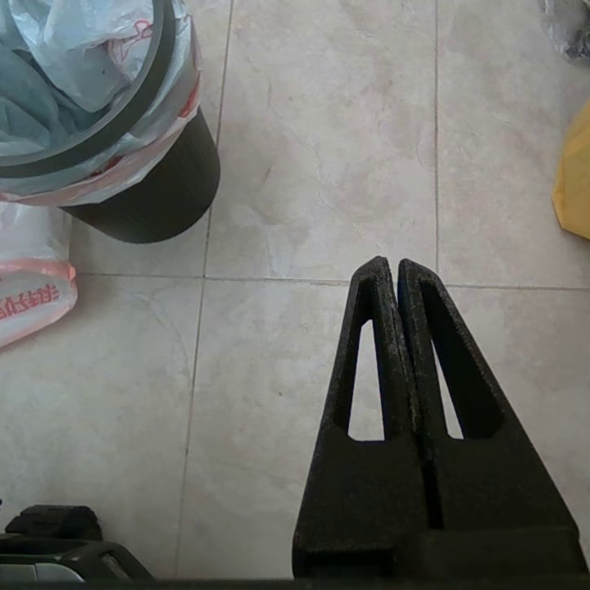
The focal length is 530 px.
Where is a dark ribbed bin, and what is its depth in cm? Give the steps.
Position in the image: (165, 203)
Edge pixels: (104, 232), (217, 153)
Span in the image = √((217 - 104)² + (232 - 153)²) = 138 px
Actual span ≈ 16.9 cm
Depth = focal length · actual span / span in the image = 530 · 16.9 / 138 = 64.9 cm
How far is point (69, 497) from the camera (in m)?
0.632
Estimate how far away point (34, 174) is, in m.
0.445
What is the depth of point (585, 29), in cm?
71.3
